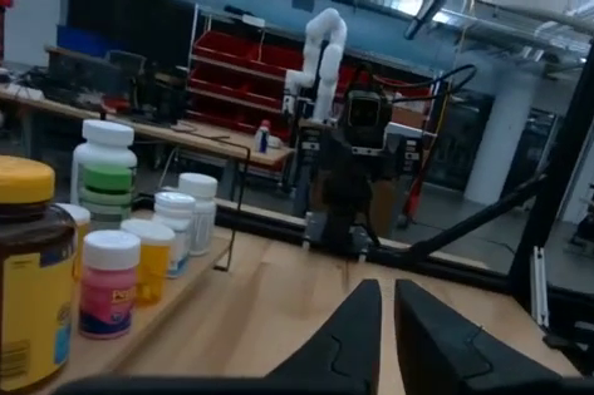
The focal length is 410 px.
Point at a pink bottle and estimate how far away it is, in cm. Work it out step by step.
Location: (109, 245)
Edges: (105, 337), (113, 231)
Apparent size = sqrt((113 - 105)^2 + (337 - 231)^2) = 106 px
Real size: about 8.3 cm
Distance from the camera = focal length * real size / apparent size = 410 * 8.3 / 106 = 32.1 cm
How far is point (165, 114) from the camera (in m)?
2.349
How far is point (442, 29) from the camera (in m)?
4.696
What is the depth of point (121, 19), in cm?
325.7
